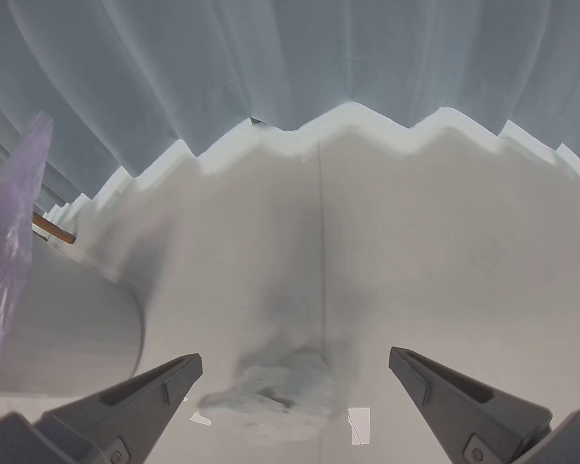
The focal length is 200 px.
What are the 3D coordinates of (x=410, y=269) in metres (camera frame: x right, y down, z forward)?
(0.144, 0.043, 0.218)

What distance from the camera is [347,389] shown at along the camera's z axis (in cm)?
16.0

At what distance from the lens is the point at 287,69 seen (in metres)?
0.26

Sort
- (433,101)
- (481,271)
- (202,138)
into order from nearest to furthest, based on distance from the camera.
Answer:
(481,271), (433,101), (202,138)

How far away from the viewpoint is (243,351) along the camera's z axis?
0.670 ft

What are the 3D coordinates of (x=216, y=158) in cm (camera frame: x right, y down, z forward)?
(-15.7, -15.9, 41.6)

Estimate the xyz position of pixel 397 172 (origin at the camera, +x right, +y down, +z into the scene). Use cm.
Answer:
(17.4, -10.1, 30.6)

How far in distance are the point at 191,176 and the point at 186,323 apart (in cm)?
29.4

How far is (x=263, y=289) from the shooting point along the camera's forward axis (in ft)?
0.80

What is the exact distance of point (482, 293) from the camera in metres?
0.18

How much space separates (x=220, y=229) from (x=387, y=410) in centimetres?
31.7

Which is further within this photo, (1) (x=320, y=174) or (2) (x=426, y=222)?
(1) (x=320, y=174)

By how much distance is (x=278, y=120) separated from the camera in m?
0.35

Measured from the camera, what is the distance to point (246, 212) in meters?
0.32

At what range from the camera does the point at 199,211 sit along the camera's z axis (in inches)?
13.43

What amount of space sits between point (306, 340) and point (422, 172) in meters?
0.31

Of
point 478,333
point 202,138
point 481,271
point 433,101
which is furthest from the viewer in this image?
point 202,138

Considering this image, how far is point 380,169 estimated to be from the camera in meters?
0.32

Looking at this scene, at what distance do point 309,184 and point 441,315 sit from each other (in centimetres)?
25.8

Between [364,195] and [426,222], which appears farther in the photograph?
[364,195]

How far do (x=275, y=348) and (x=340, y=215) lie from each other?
192 mm

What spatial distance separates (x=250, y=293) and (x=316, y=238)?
11.1 centimetres

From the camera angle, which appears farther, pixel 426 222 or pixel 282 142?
pixel 282 142
